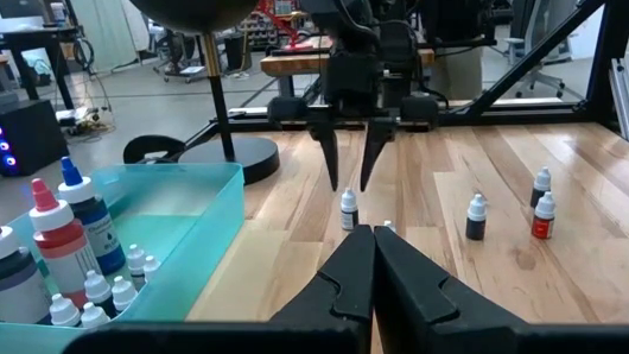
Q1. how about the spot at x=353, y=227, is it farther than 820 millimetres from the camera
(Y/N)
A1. N.

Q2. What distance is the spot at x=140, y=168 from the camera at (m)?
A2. 0.488 metres or so.

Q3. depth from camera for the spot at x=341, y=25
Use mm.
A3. It's 382 millimetres away.

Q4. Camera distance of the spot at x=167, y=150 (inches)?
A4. Close to 26.0 inches.

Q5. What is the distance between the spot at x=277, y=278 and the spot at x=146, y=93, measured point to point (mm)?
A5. It comes to 4863 millimetres.

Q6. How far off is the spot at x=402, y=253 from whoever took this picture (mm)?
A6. 84 millimetres or so.

